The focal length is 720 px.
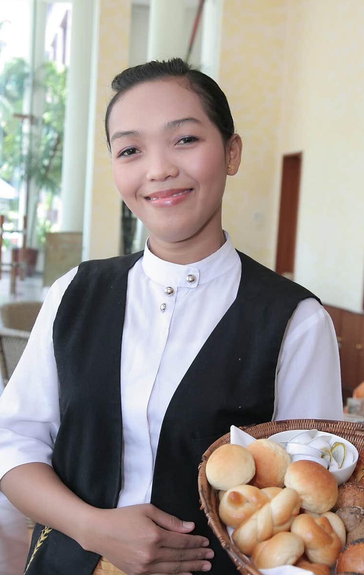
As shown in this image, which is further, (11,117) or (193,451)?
(11,117)

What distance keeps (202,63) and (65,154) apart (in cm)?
191

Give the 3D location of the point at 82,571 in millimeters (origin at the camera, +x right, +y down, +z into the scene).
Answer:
(-156, 446, 1113)

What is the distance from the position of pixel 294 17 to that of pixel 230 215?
2.35 meters

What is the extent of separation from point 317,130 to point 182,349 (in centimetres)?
666

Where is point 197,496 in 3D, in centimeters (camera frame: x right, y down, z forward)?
(3, 33, 112)

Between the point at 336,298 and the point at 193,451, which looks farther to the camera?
the point at 336,298

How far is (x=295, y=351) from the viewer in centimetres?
118

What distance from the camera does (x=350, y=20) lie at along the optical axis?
22.3 feet

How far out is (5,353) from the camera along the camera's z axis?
3.69 metres

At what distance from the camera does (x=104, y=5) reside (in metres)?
7.57

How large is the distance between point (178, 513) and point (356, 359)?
5005 mm

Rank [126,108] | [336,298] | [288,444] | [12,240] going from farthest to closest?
[12,240] > [336,298] > [126,108] > [288,444]

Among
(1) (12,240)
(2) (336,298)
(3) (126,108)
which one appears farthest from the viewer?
(1) (12,240)

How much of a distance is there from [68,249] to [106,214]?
0.61 m

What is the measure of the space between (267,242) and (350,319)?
110 inches

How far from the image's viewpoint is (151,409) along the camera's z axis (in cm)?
116

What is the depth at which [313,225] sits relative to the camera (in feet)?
24.4

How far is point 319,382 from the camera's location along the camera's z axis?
119cm

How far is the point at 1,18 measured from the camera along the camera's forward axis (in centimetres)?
802

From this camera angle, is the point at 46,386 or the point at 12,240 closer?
the point at 46,386

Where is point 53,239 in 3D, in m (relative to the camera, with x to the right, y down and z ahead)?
(-1.43, -0.53, 7.98)

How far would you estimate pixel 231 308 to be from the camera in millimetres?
1208
